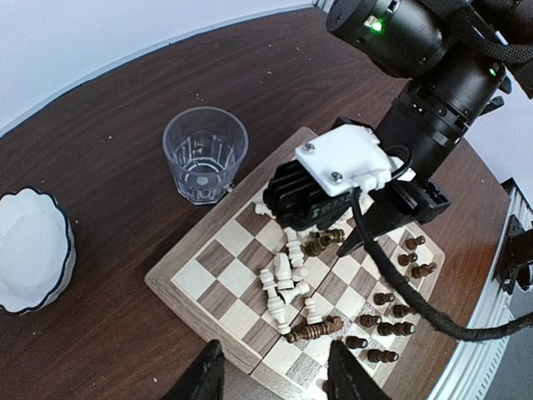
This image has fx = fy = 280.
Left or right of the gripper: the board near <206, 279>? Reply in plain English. For the board, it's left.
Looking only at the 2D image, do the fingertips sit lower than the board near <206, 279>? Yes.
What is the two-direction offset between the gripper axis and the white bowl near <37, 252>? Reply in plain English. It's 10.8 inches to the left and 2.3 inches down in the gripper's frame.
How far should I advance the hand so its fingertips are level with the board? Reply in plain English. The board is 6.1 inches ahead.
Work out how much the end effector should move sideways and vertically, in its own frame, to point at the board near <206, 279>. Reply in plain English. The in-plane displacement from the gripper axis to the board near <206, 279> amounts to 2.8 inches to the left and 3.6 inches down.
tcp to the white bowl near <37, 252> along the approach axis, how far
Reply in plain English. About 5.3 inches along the axis.
